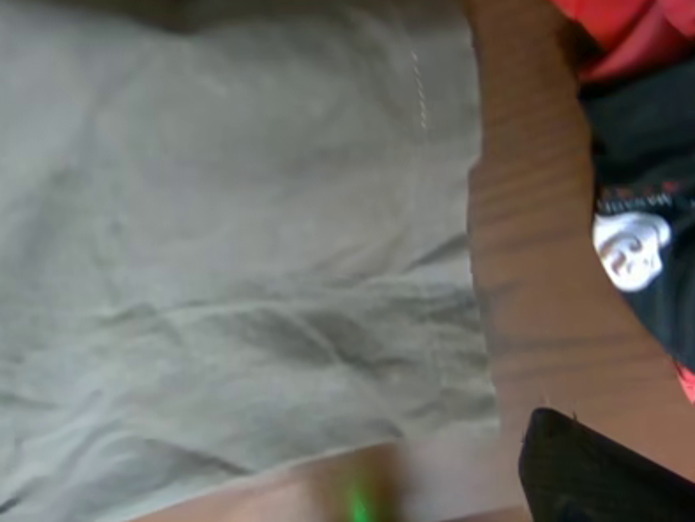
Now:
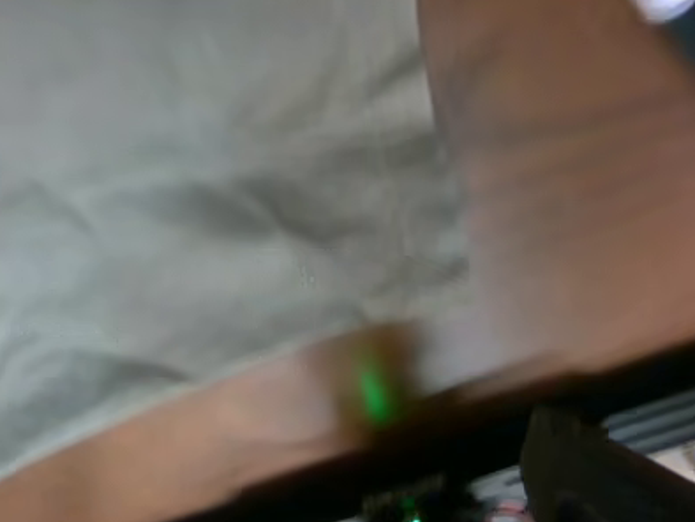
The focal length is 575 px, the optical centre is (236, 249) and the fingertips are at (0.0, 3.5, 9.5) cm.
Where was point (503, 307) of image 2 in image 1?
[485, 467]
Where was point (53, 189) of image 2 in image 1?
[160, 309]
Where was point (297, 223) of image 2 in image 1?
[352, 353]
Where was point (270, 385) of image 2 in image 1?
[281, 503]
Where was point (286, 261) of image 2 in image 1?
[340, 383]
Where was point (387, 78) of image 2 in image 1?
[438, 251]
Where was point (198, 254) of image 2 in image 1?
[267, 370]
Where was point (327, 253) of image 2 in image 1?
[374, 378]
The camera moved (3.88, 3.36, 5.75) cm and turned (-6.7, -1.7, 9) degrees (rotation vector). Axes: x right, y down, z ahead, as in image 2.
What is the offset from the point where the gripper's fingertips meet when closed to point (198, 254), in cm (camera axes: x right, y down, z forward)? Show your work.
Same point in image 1: (267, 370)
Lens distortion: small
With the camera's turn undone = (267, 370) rotated by (6.7, 1.7, -9) degrees = (296, 294)
Parallax in x = 296 - 198 = 98 px
Pixels from centre = 296 - 236 = 60 px
Depth = (focal length × move right - pixels from centre × move ahead) / parallax = (575 × 3.88 - 60 × 5.75) / 98 = (2231 - 345) / 98 = 1886 / 98 = 19.2 cm
Right of the camera = (x - centre x) × depth / focal length = (198 - 236) × 19.2 / 575 = -1.3 cm
Down from the camera = (y - centre y) × depth / focal length = (254 - 249) × 19.2 / 575 = 0.2 cm
Offset = (right, down, depth) - fingertips = (-1.3, 0.2, 19.2) - (0.0, 3.5, 9.5) = (-1.3, -3.3, 9.7) cm
Between the fingers? no
